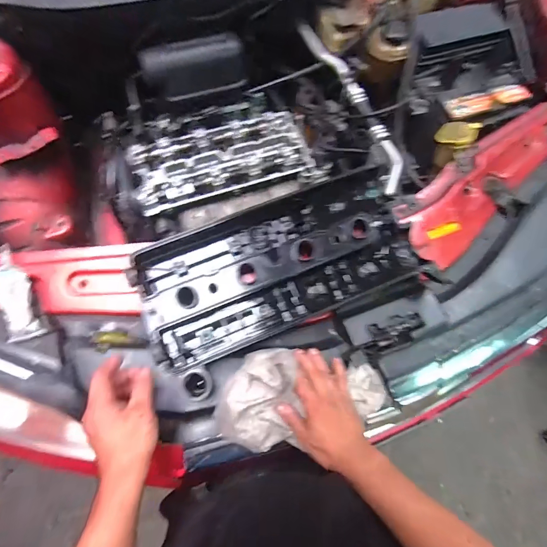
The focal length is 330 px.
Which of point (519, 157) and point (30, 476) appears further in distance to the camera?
point (30, 476)

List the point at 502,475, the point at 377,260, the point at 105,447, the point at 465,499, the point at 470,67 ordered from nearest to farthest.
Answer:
the point at 105,447 < the point at 377,260 < the point at 470,67 < the point at 465,499 < the point at 502,475

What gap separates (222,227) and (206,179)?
0.318m

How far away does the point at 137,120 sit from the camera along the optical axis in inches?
31.99

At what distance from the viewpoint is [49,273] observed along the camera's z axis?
51.1 cm

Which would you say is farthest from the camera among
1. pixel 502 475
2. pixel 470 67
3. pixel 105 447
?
pixel 502 475

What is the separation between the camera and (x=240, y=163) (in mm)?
829

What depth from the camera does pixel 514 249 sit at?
65.1cm

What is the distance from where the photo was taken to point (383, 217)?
0.556 metres

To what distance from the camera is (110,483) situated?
0.334 m

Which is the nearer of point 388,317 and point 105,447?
point 105,447

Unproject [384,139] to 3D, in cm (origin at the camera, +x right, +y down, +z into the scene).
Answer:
(24.9, -30.0, 74.9)

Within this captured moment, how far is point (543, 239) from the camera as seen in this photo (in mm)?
664

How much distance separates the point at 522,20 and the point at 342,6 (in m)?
0.460

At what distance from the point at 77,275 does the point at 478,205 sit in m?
0.748

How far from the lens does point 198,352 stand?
1.598 feet

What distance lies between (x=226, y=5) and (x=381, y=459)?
1.017 meters

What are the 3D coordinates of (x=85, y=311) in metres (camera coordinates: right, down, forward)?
(-0.305, 0.063, 0.526)

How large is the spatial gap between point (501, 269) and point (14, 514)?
206.4 centimetres

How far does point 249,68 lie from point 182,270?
0.679 metres

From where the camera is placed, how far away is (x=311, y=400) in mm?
472

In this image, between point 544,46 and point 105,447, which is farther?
point 544,46

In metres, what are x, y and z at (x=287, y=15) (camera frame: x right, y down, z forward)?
(0.035, -0.665, 0.858)
